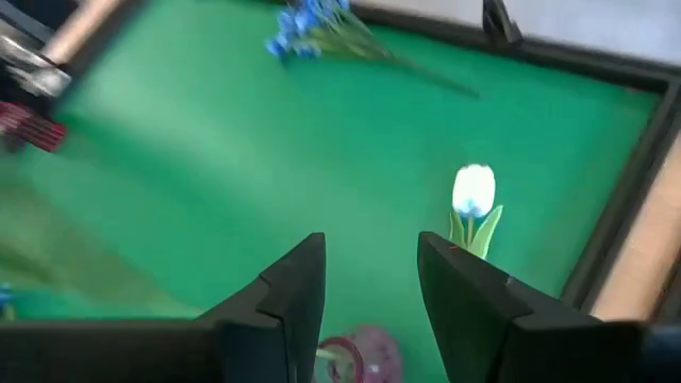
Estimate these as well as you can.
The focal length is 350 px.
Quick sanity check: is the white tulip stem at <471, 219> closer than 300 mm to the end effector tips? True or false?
True
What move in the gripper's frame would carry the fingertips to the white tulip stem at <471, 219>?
Right by 114 mm, down by 85 mm and forward by 198 mm
